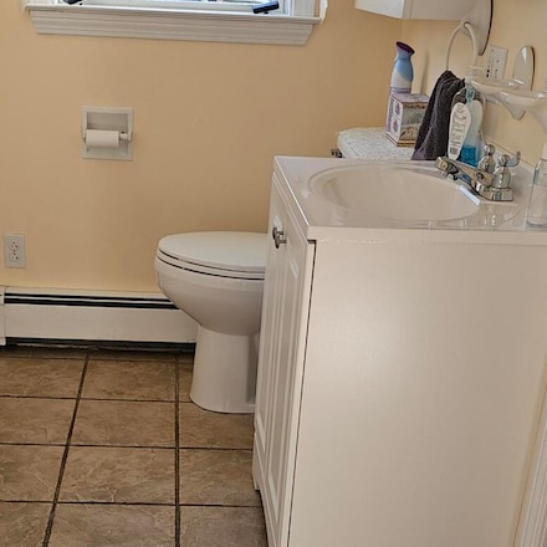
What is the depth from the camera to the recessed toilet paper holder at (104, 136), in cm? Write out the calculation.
Edges: (108, 107), (107, 159)
Real span across the line of sight ≈ 16.3 cm
Span in pixels = √((108 − 107)² + (159 − 107)²) = 52 px
Focal length ≈ 1020 px
Distance = focal length × real span / span in pixels = 1020 × 16.3 / 52 = 319.7 cm
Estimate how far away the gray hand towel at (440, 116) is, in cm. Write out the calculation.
Edges: (451, 71), (427, 161)
Real span across the line of sight ≈ 21.9 cm
Span in pixels = √((451 − 427)² + (161 − 71)²) = 93 px
Distance = focal length × real span / span in pixels = 1020 × 21.9 / 93 = 240.2 cm
